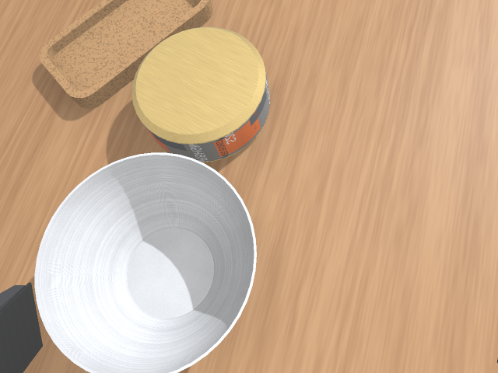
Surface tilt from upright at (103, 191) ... 27 degrees
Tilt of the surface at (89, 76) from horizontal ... 0 degrees
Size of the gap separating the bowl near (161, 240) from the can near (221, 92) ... 2.0 centimeters
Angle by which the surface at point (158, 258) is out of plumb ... 90 degrees
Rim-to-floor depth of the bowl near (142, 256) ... 4.4 centimeters
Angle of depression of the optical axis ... 68 degrees
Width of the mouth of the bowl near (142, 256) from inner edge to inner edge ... 11.1 centimeters
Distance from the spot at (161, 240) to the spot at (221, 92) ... 9.6 centimeters
